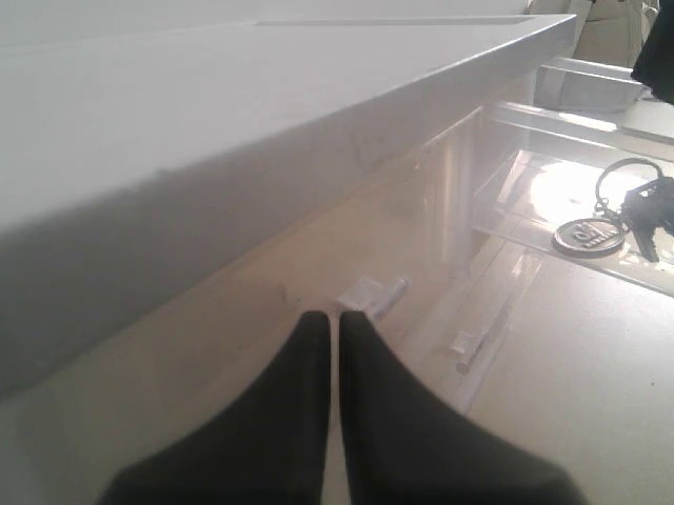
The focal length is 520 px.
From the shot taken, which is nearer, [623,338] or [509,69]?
[509,69]

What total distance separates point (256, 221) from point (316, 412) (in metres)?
0.039

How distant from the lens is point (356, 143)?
0.408 ft

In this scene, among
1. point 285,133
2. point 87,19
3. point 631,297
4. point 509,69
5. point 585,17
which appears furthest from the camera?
point 585,17

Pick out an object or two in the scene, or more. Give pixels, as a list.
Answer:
- hanging keys [633, 203]
- white tab handle [374, 295]

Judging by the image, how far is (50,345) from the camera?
0.233 feet

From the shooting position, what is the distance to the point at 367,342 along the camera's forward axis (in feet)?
0.322

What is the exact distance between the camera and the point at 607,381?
36.2cm

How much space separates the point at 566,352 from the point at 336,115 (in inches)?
13.68

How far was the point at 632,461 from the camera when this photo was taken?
0.303 meters

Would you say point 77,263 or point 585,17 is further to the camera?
point 585,17

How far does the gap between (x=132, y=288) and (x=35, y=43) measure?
0.282 m

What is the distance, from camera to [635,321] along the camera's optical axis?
416 mm

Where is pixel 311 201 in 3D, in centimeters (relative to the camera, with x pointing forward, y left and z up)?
(11.2, 0.5, 0.6)

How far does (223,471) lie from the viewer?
5.5 centimetres

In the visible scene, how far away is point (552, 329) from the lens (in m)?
0.418

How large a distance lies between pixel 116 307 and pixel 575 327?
41.3 cm

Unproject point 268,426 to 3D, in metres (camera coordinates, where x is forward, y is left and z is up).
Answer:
(0.068, 0.009, -0.026)
